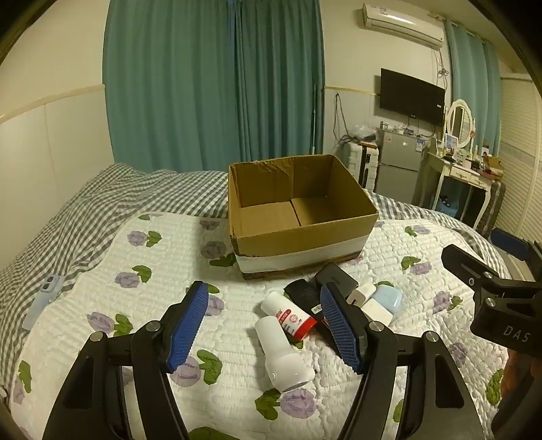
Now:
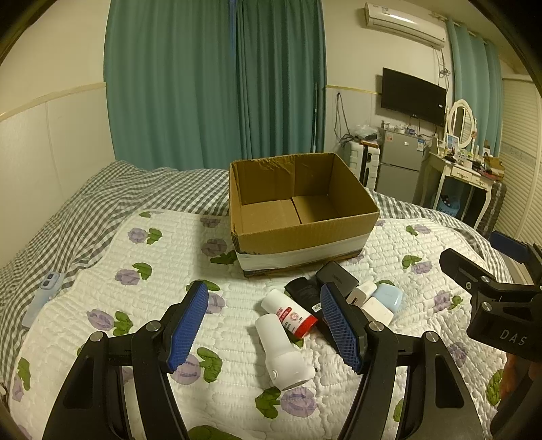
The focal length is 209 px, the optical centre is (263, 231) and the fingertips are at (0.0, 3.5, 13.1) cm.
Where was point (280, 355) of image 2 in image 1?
[279, 357]
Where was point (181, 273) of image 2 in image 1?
[181, 275]
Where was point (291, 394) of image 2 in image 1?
[290, 395]
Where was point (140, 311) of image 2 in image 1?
[140, 314]
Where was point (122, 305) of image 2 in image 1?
[121, 307]
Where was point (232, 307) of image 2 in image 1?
[231, 310]
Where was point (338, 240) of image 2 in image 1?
[338, 242]
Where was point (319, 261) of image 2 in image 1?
[319, 263]
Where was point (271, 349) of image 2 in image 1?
[270, 351]
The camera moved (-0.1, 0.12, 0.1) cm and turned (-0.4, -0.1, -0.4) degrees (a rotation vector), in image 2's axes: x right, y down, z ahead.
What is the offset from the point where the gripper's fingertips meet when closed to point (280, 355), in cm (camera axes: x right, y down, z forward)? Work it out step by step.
In image 1: (279, 357)
Lens distortion: too large to triangulate
Estimated depth ≈ 19.8 cm
Right of the camera ≈ 1.8 cm
Down from the camera ≈ 13.4 cm
Offset = (right, down, depth) - fingertips = (1.8, 13.4, 19.8) - (0.0, 3.5, 13.1) = (1.8, 9.9, 6.7) cm
Between the fingers? no
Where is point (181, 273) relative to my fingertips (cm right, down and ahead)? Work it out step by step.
In image 1: (181, 275)
Lens distortion: small
Corrected for the turn = (181, 275) rotated by (0.4, 0.1, 0.4) degrees = (181, 273)
Disparity in x = 181 - 181 = 0 px, too small to triangulate
Estimated depth ≈ 31.7 cm
Right of the camera ≈ -13.2 cm
Down from the camera ≈ 6.8 cm
Offset = (right, down, depth) - fingertips = (-13.2, 6.8, 31.7) - (0.0, 3.5, 13.1) = (-13.2, 3.3, 18.6) cm
Between the fingers? no
